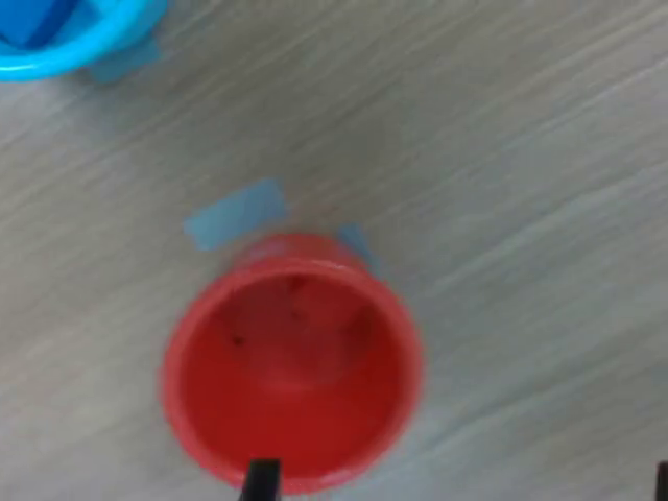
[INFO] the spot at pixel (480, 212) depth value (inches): 11.6
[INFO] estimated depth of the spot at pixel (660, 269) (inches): 12.2
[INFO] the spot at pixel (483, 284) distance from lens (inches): 12.0
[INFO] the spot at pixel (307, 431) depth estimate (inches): 10.9
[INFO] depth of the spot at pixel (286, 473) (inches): 9.7
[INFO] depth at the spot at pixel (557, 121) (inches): 11.2
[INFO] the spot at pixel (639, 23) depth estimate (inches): 10.8
